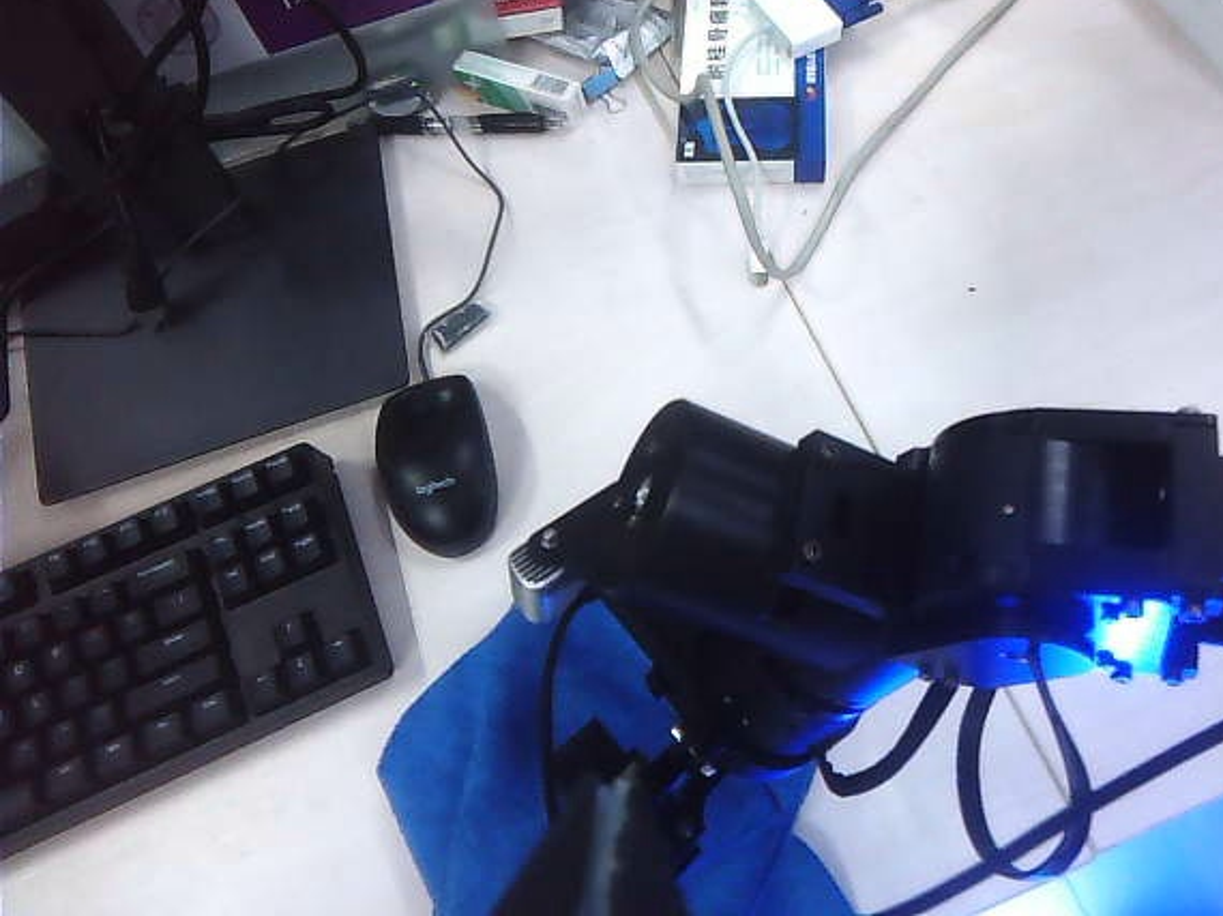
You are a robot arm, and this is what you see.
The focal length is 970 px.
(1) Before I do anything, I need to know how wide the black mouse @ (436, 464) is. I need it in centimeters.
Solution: 5.8 cm.
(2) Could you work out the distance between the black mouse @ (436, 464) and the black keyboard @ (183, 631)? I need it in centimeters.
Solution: 14.6 cm.
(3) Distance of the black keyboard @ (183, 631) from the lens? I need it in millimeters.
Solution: 491 mm.
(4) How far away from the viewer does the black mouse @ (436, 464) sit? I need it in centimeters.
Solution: 52.4 cm.
